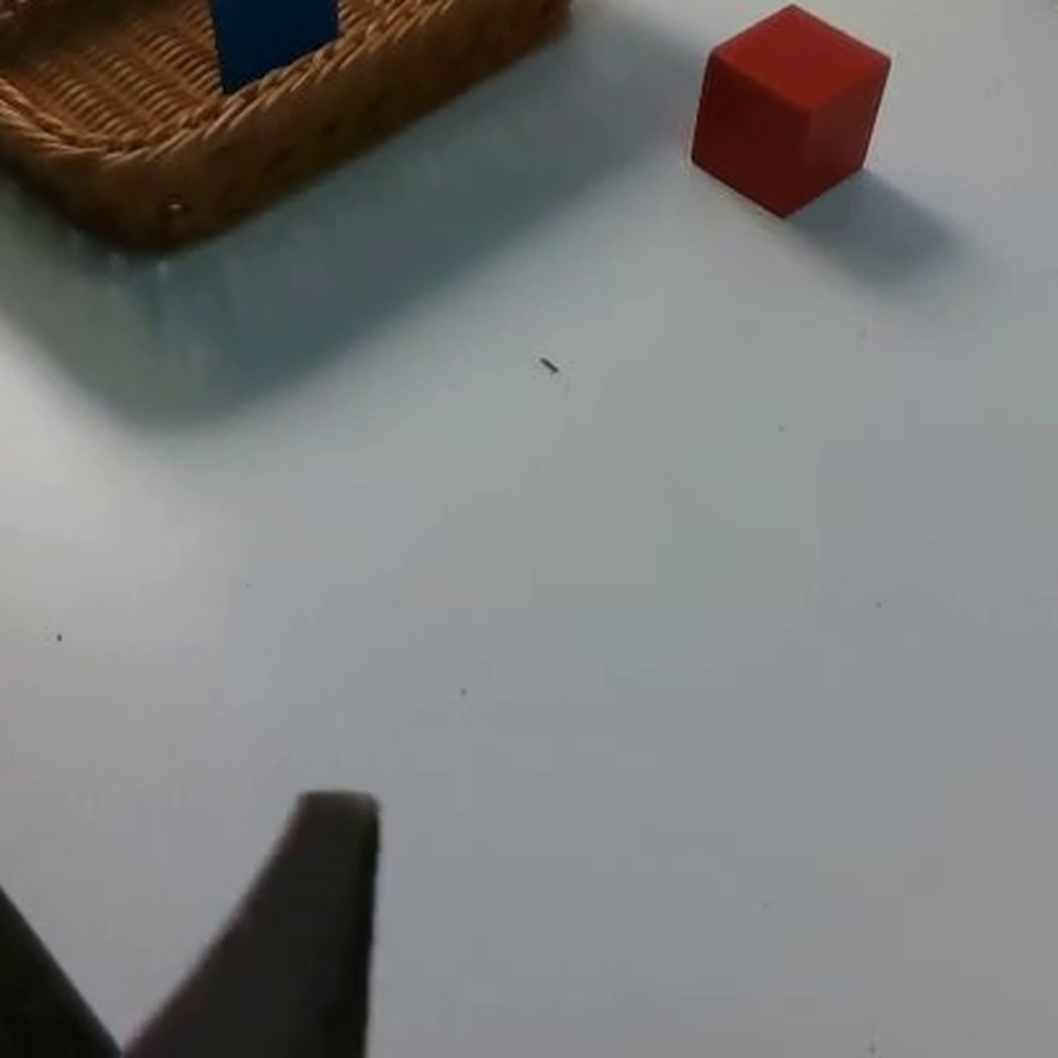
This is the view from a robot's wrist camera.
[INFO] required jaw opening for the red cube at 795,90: 7.2 cm
